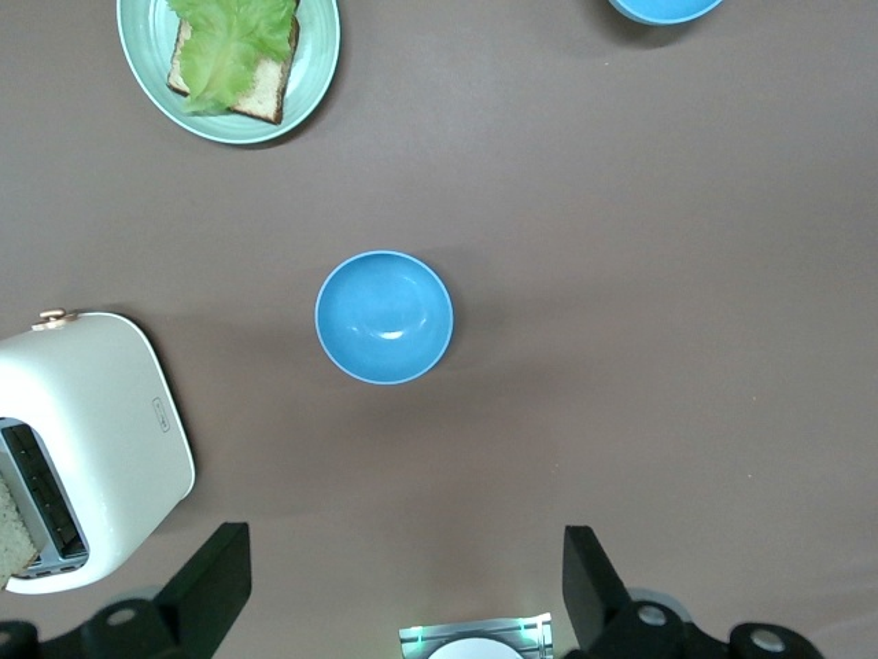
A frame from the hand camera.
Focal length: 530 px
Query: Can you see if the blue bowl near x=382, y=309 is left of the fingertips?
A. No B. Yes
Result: B
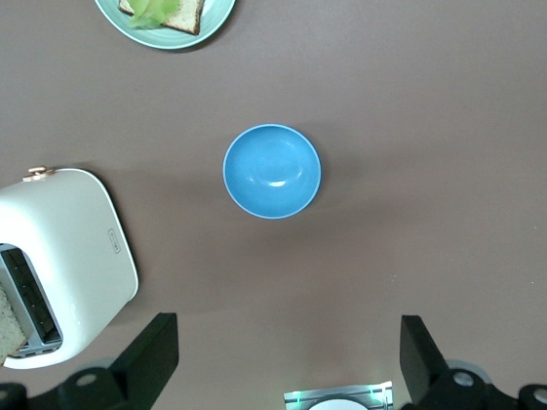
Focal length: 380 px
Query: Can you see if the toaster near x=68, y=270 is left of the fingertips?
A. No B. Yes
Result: B
